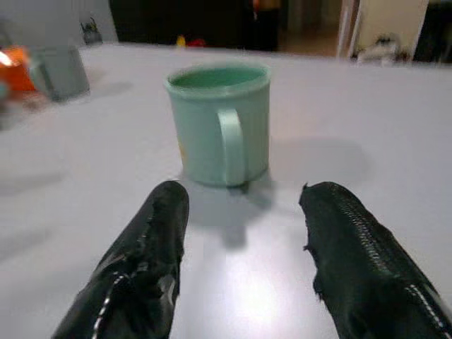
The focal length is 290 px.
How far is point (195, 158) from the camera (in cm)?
22.3
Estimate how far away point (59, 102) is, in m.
0.432
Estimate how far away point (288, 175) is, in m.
0.227
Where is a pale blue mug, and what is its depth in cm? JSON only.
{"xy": [220, 100], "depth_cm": 18.8}
